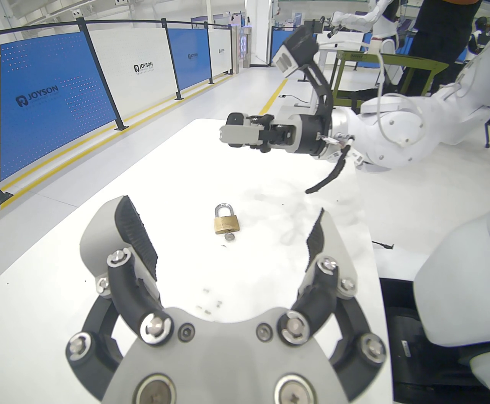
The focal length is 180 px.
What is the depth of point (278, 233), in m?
0.334
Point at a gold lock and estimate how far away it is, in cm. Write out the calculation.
Pixel: (225, 223)
Edge pixels: (214, 220), (236, 216)
Size in pixels = √((236 − 214)² + (220 − 216)²) = 22 px
Actual size ≈ 4.2 cm
Distance = focal length × actual size ÷ size in pixels = 180 × 4.2 ÷ 22 = 34.4 cm
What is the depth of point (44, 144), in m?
1.675
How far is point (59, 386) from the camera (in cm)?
17.7
